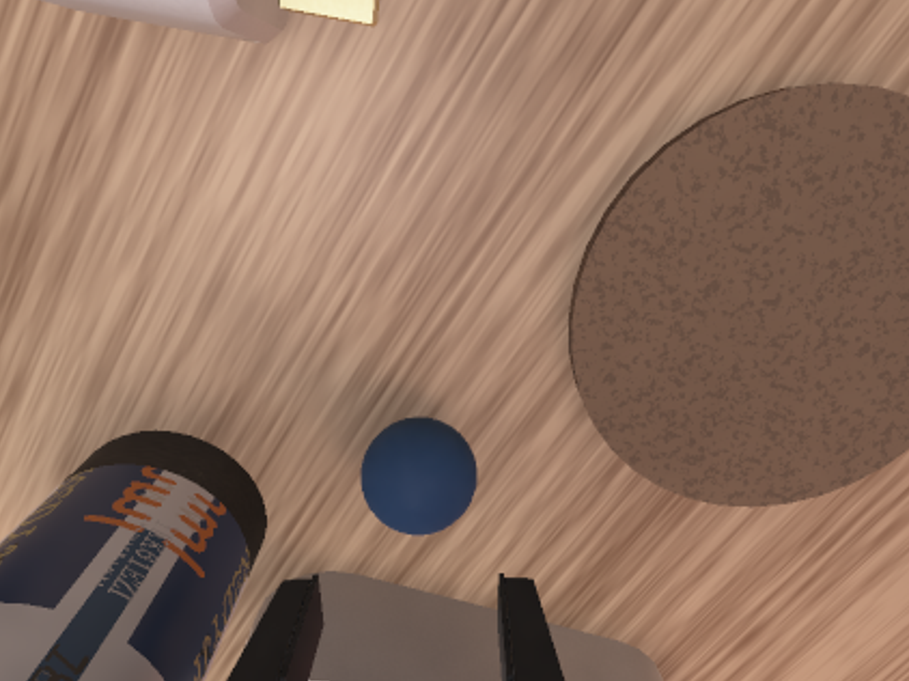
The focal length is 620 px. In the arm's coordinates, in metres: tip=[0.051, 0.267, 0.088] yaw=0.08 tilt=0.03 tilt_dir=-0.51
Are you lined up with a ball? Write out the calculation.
Ball: at (418, 475)
Spot straight below the gripper: (414, 534)
Offset right in the picture ≈ 0.001 m
Offset up in the picture ≈ 0.017 m
Picture right, in the arm's axes = (cos(yaw), sin(yaw)) = (cos(0.08), sin(0.08)) = (0.997, 0.080)
Picture up, in the arm's axes = (-sin(yaw), cos(yaw)) = (-0.080, 0.997)
Move = offset right · picture right + offset up · picture up = 0.001 · (0.997, 0.080) + 0.017 · (-0.080, 0.997) = (0.000, 0.017) m
Target = tip + move = (0.051, 0.267) + (0.000, 0.017) = (0.051, 0.284) m
Distance to move = √(0.000² + 0.017²) = 0.017 m
Lined up (within 0.02 m)? 0.017 < 0.02, so yes
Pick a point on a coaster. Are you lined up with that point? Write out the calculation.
Coaster: at (791, 294)
Spot straight below the gripper: (414, 534)
Offset right in the picture ≈ 0.079 m
Offset up in the picture ≈ 0.047 m
Picture right, in the arm's axes = (cos(yaw), sin(yaw)) = (cos(0.08), sin(0.08)) = (0.997, 0.080)
Picture up, in the arm's axes = (-sin(yaw), cos(yaw)) = (-0.080, 0.997)
Move = offset right · picture right + offset up · picture up = 0.079 · (0.997, 0.080) + 0.047 · (-0.080, 0.997) = (0.075, 0.053) m
Target = tip + move = (0.051, 0.267) + (0.075, 0.053) = (0.126, 0.320) m
Distance to move = √(0.075² + 0.053²) = 0.092 m
Lined up (within 0.02 m)? 0.092 ≥ 0.02, so no
